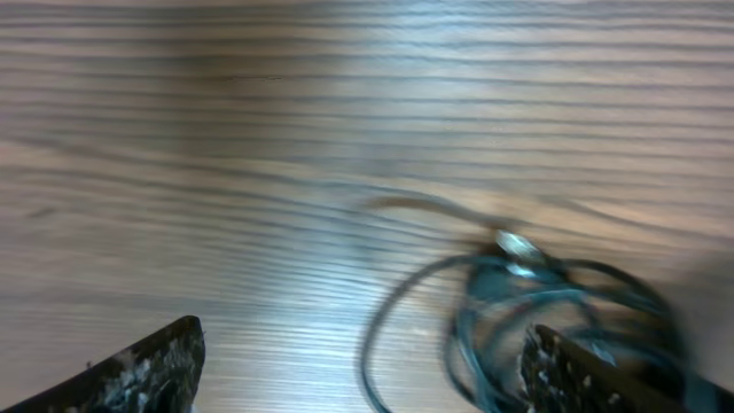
**Estimate depth: the point at (663, 303). Round it. Answer in a sentence.**
The point at (663, 303) appears at a camera distance of 20 centimeters.

**Estimate depth: the point at (543, 43). Round it. Answer in a sentence.**
The point at (543, 43) appears at a camera distance of 14 centimeters.

**Estimate depth: the point at (264, 374). Round it. Answer in a sentence.**
The point at (264, 374) appears at a camera distance of 20 centimeters.

**Estimate depth: the point at (91, 103). Round it. Answer in a sentence.**
The point at (91, 103) appears at a camera distance of 14 centimeters.

